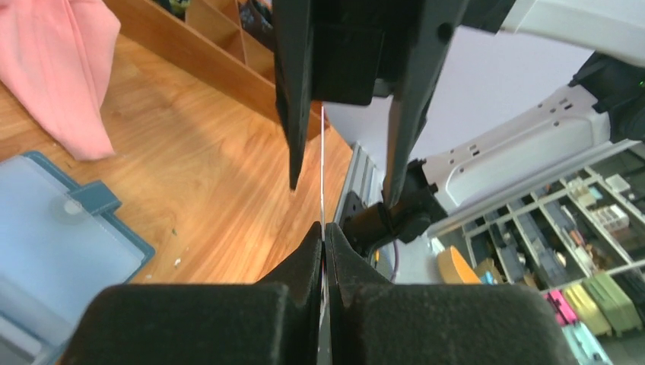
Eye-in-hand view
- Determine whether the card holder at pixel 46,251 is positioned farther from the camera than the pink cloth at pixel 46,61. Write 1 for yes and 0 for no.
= 0
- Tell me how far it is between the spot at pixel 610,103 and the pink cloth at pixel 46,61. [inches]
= 19.9
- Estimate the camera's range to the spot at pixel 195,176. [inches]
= 12.6
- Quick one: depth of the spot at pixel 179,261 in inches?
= 10.3
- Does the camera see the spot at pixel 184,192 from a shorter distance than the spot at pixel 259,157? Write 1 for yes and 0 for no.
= 1
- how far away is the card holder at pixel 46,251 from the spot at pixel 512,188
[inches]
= 30.7
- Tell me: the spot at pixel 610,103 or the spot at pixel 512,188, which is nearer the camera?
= spot at pixel 610,103
